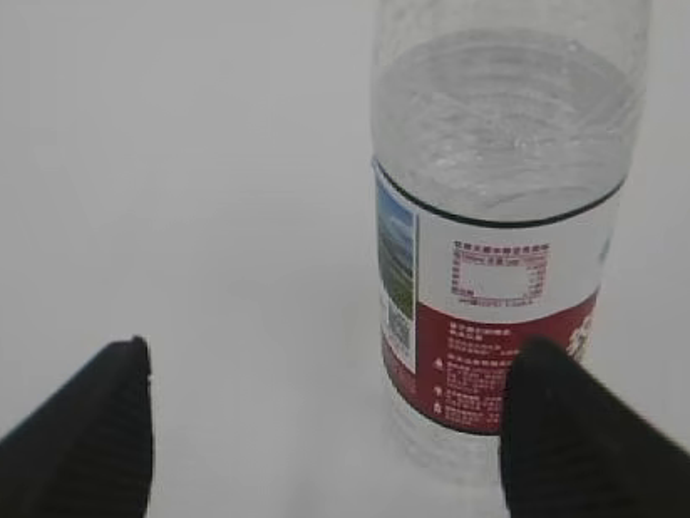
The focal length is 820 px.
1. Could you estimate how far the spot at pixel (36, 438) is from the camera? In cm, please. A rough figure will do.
9 centimetres.
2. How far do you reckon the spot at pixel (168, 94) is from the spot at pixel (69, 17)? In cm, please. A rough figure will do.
11 centimetres.
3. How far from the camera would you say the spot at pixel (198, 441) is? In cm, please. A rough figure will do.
29 centimetres.
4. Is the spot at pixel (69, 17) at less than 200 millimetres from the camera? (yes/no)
No.
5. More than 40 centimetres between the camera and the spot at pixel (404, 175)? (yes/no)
No.
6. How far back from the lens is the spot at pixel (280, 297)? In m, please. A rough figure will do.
0.33 metres.
